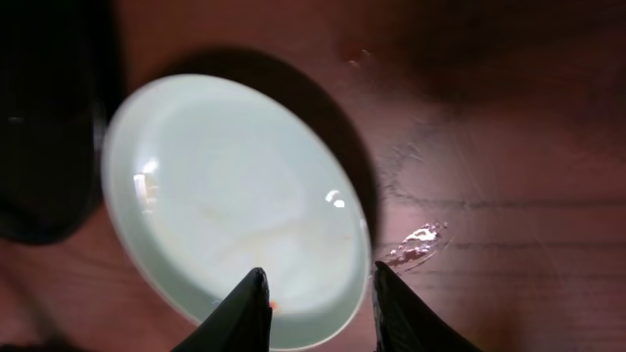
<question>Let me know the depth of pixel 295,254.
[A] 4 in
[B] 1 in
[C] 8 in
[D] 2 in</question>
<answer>C</answer>
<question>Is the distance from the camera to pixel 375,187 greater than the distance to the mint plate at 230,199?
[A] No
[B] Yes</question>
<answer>A</answer>
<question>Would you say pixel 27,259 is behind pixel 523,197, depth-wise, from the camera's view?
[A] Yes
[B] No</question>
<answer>A</answer>
